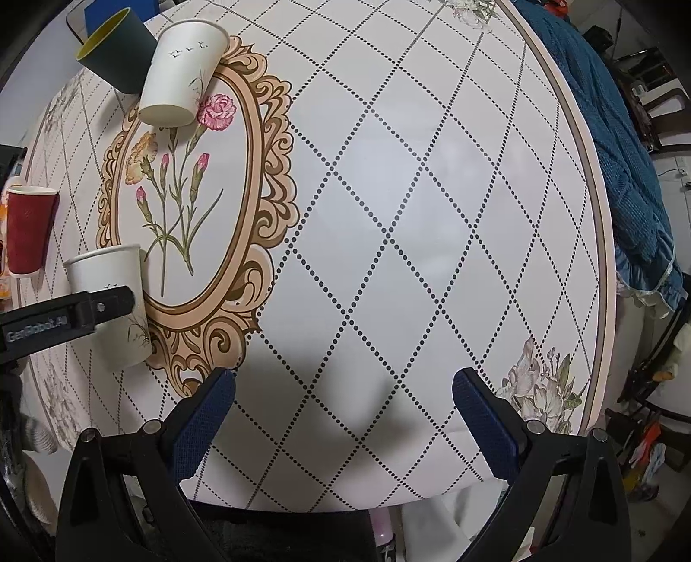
**Question:** Work out how far point column 328, row 94 is from the printed carnations at column 181, row 181.
**Answer:** 5.5 inches

